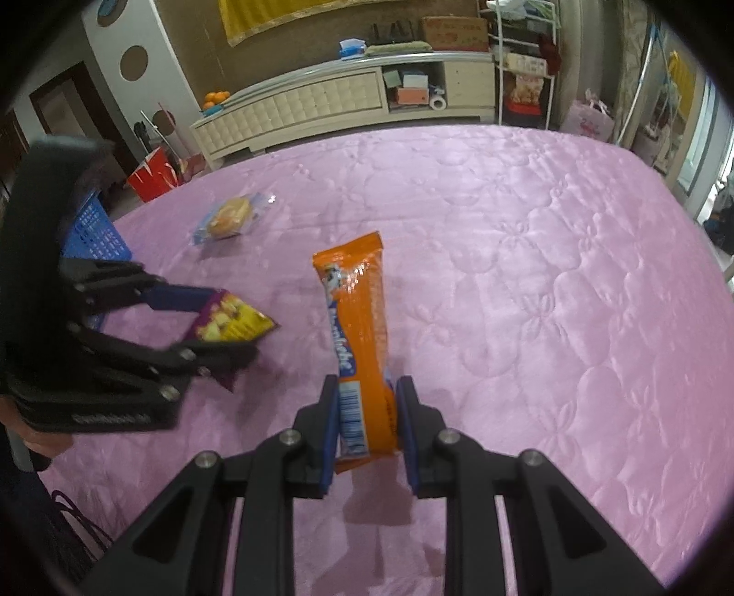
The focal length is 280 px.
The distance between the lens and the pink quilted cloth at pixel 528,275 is 184 mm.
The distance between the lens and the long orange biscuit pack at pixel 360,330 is 116 mm.
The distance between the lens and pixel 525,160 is 261 mm.
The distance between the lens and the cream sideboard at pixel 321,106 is 1152 mm.
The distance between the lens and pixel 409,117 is 1205 mm.
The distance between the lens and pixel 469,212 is 227 mm.
